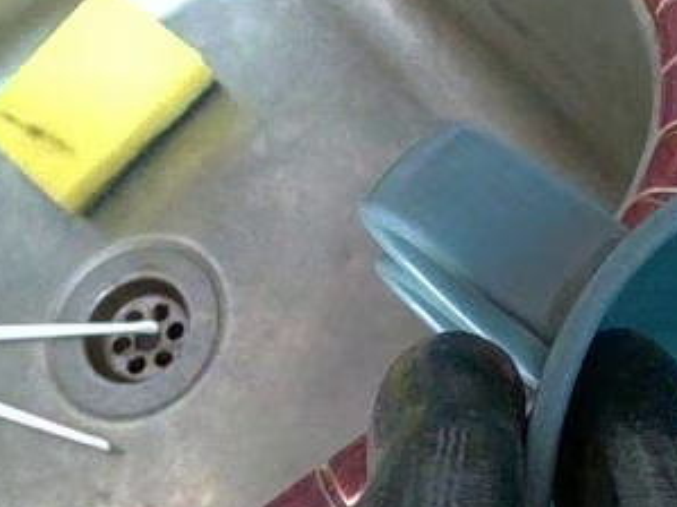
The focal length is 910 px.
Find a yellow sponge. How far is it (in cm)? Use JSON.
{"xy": [109, 80], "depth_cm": 41.0}
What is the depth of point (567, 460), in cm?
7.4
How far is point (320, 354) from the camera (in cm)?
38.4
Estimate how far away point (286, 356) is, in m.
0.39
